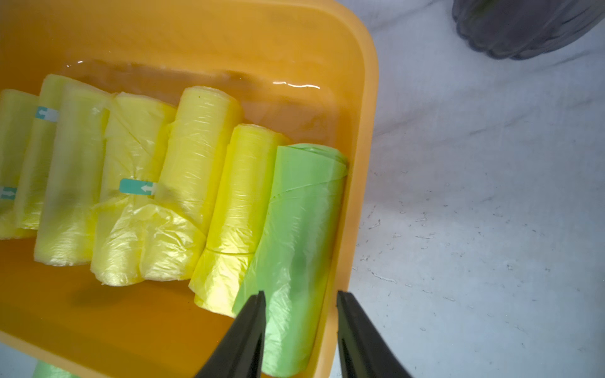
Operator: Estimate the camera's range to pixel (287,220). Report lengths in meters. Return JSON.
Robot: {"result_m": 0.128}
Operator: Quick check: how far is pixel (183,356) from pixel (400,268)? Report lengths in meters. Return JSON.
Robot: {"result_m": 0.176}
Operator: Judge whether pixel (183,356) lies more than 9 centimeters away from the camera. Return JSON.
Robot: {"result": true}
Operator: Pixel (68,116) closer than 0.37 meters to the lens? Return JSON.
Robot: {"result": true}
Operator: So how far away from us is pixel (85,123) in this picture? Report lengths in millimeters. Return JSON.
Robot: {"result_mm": 165}
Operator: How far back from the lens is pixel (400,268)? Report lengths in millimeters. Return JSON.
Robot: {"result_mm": 178}
